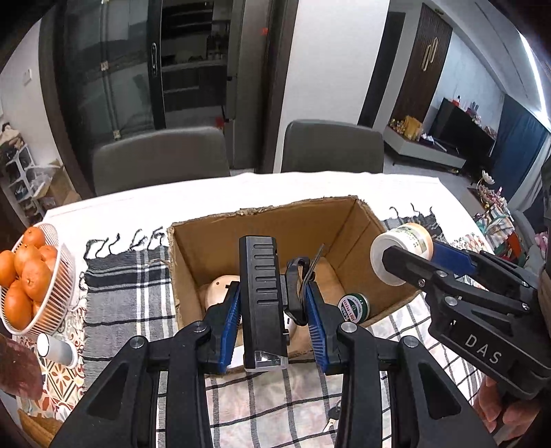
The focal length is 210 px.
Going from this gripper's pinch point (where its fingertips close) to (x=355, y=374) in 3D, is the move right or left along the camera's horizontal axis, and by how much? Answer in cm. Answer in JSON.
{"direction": "right", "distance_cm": 2.7}

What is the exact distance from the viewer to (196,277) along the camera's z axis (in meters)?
0.281

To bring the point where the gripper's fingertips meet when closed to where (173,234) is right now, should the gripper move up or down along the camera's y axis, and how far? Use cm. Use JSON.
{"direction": "up", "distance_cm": 3.5}

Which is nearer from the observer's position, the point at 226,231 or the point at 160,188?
the point at 226,231

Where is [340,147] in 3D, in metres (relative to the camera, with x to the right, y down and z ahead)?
(0.206, -0.265, 0.584)

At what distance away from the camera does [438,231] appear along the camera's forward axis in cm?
46.3

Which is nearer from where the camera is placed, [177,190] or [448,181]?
[177,190]

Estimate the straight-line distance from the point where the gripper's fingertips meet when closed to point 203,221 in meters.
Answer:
0.113

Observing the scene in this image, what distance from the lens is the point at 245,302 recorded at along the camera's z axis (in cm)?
9.8

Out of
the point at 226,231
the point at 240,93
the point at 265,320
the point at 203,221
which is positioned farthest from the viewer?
the point at 240,93

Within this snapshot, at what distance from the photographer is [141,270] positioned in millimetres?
315

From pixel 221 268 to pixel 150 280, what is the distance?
0.455ft

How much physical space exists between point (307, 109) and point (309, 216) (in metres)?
1.214

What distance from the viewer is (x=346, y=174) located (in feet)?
1.858

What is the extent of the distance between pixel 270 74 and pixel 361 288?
1.263 metres

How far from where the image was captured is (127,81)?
79.7 centimetres

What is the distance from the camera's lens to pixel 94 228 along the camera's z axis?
352 mm

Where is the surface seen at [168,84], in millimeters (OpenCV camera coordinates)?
(-1443, -2066, 2106)

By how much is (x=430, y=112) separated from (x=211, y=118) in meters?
3.049

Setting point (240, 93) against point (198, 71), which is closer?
point (240, 93)

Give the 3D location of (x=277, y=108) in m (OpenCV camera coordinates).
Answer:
(0.024, -0.767, 1.129)

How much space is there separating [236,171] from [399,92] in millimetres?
2207

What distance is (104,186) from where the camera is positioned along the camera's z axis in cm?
41.2

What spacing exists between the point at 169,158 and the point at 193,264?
0.327 metres

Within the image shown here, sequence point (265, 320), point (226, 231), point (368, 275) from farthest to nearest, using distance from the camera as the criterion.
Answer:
point (368, 275) → point (226, 231) → point (265, 320)

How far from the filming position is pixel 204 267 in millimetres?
270

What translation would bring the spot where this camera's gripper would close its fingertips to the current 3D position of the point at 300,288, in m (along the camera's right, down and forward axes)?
(0.016, -0.004, -0.015)
